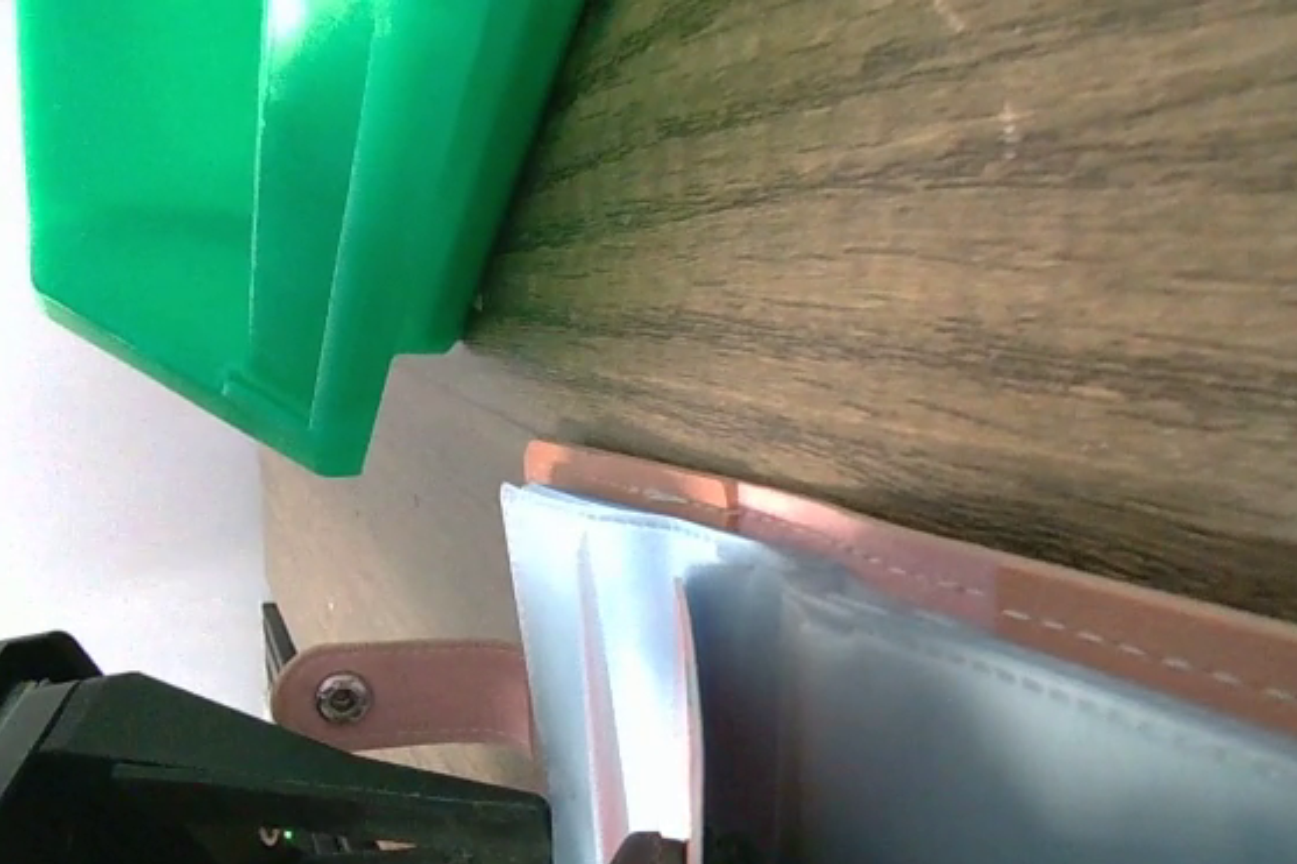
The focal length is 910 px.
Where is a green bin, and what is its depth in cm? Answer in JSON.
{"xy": [271, 180], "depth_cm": 13.3}
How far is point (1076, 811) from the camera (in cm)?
7.0
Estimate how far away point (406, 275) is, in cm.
14.1
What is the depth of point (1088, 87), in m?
0.07
